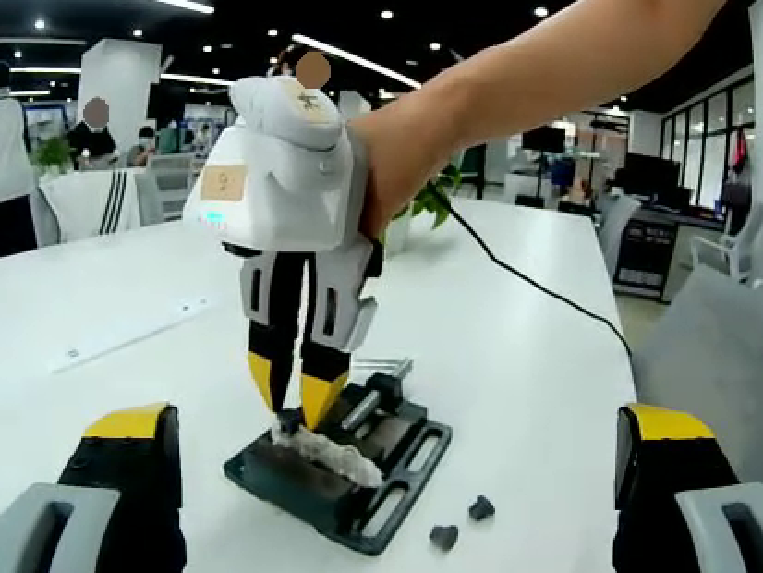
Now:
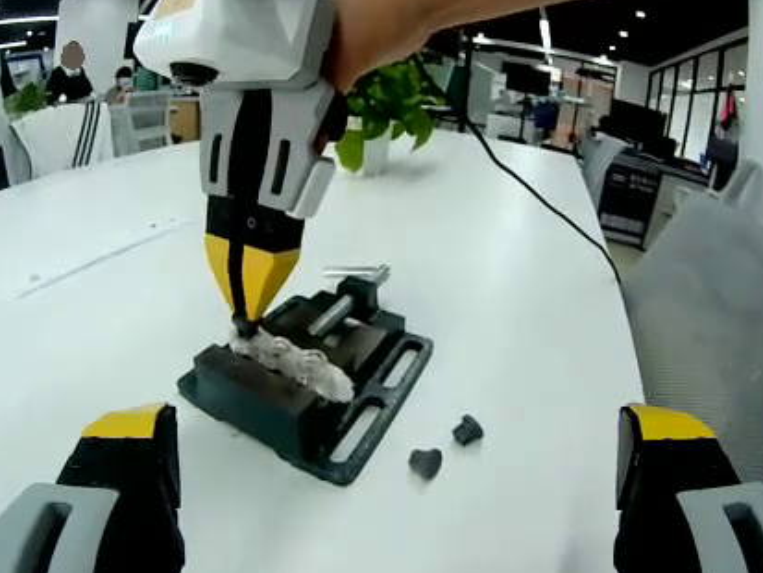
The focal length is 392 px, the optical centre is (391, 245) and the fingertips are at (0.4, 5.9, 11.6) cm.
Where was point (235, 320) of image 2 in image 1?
[277, 418]
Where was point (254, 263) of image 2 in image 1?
[308, 387]
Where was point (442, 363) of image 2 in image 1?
[460, 448]
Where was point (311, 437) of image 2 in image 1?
[345, 516]
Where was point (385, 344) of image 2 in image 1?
[409, 434]
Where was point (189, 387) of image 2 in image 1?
[235, 470]
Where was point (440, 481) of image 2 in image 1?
[456, 552]
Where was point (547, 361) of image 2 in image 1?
[556, 442]
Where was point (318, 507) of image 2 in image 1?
out of view
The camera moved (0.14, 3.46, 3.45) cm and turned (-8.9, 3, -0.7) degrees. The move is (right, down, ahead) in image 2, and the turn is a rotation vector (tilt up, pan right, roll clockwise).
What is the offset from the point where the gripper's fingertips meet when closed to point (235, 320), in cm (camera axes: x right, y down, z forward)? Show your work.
Same point in image 1: (277, 418)
Lens distortion: too large to triangulate
Depth by eye ≈ 20.8 cm
Right of the camera ≈ -8.9 cm
Down from the camera ≈ 4.3 cm
From the fingertips = (right, down, depth) - fingertips = (-8.9, 4.3, 20.8) - (0.4, 5.9, 11.6) = (-9.3, -1.6, 9.2) cm
Between the fingers? no
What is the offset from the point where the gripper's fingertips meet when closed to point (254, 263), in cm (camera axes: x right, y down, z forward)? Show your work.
Same point in image 1: (308, 387)
Lens distortion: too large to triangulate
Depth by eye ≈ 19.4 cm
Right of the camera ≈ -7.1 cm
Down from the camera ≈ 0.9 cm
From the fingertips = (right, down, depth) - fingertips = (-7.1, 0.9, 19.4) - (0.4, 5.9, 11.6) = (-7.5, -5.0, 7.8) cm
Between the fingers? no
